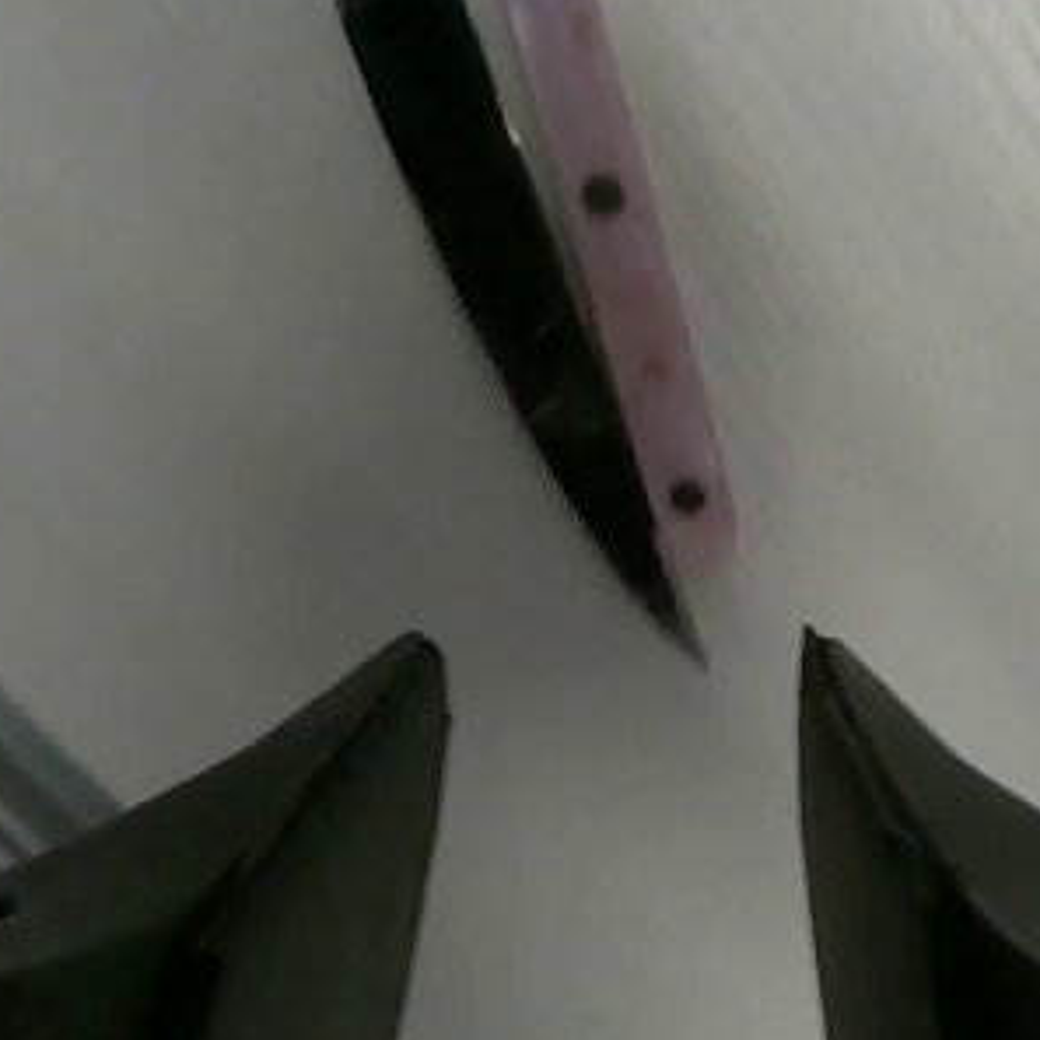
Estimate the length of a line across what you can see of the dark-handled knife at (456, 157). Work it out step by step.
Actual size ≈ 1.6 cm
Opposite edges: (403, 177), (511, 138)
Size in the image = √((511 - 403)² + (177 - 138)²) = 115 px
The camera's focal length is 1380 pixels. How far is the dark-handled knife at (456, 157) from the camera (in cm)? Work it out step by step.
Depth = focal length · actual size / size in the image = 1380 · 1.6 / 115 = 19.2 cm
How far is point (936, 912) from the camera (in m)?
0.078
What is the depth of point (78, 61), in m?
0.190
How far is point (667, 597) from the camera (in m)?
0.218
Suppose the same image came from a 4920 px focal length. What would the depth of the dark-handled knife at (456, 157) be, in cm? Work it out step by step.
Depth = focal length · actual size / size in the image = 4920 · 1.6 / 115 = 68.5 cm
